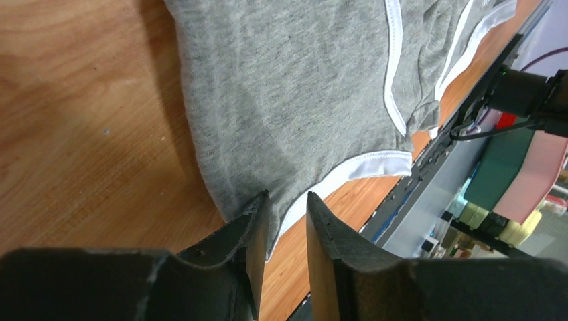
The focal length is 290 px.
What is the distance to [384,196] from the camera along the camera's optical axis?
1.043 ft

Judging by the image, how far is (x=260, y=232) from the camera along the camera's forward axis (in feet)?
0.303

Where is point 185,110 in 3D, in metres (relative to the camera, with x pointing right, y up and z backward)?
(-0.035, 0.018, -0.098)

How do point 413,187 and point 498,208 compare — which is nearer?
point 413,187

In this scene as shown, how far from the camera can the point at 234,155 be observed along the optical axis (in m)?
0.120

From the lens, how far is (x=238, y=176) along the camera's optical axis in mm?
127

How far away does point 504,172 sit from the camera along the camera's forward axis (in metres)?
0.747

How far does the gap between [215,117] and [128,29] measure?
37 millimetres

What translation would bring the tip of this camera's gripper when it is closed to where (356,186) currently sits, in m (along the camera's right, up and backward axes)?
(0.058, -0.002, -0.095)

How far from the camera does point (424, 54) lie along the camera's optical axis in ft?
0.666

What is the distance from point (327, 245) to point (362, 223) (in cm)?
23.6

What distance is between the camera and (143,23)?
3.06 inches

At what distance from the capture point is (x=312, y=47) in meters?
0.124

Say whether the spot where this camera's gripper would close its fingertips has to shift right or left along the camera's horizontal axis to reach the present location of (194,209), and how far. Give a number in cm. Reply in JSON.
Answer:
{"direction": "left", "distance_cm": 3.9}

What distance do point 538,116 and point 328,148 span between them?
1.300 ft

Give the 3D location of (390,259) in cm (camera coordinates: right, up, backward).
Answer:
(2.3, -2.2, -6.7)

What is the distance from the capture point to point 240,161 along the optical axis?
124 millimetres

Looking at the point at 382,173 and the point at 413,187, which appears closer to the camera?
the point at 382,173

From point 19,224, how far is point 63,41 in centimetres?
5.0

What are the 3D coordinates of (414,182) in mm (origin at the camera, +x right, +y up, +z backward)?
(170, -26, -391)

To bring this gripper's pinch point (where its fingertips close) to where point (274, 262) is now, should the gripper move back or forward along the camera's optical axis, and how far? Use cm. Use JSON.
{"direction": "forward", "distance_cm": 4.9}

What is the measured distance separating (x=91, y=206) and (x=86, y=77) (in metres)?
0.040

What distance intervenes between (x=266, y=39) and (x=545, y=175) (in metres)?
0.847

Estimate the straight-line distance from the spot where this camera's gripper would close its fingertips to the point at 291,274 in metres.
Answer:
0.104

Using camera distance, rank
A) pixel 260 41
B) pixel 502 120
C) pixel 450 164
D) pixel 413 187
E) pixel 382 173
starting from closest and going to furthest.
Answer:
1. pixel 260 41
2. pixel 382 173
3. pixel 413 187
4. pixel 450 164
5. pixel 502 120

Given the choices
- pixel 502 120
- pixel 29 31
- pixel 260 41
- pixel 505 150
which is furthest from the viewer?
pixel 505 150

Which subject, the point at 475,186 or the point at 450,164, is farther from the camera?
the point at 475,186
